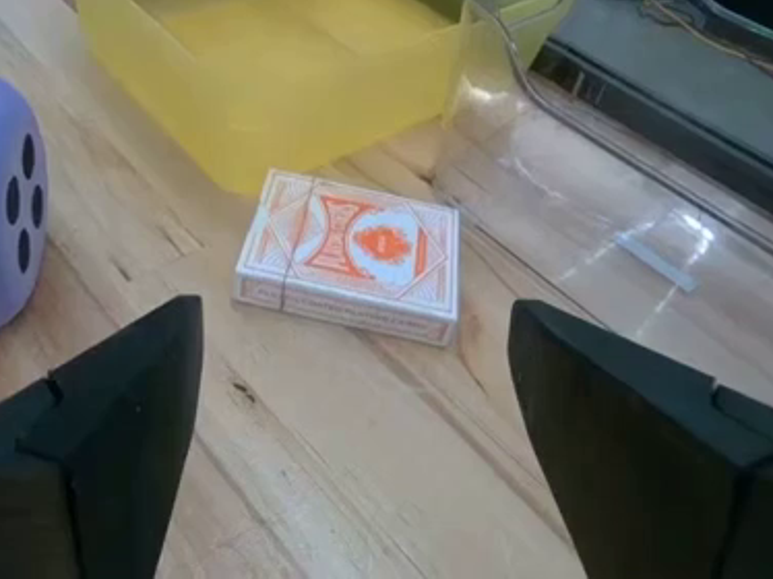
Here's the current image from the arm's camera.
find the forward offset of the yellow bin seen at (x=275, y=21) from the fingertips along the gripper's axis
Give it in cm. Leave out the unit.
37.4

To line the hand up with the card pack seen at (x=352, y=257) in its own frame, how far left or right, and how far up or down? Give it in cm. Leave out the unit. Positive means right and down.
1.3, 6.4

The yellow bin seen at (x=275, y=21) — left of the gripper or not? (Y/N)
Y

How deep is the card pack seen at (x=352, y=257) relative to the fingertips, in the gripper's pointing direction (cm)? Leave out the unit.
16.3

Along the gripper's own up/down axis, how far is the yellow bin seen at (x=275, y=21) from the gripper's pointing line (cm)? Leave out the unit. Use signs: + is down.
-1.3

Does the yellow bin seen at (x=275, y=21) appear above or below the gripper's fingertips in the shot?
above

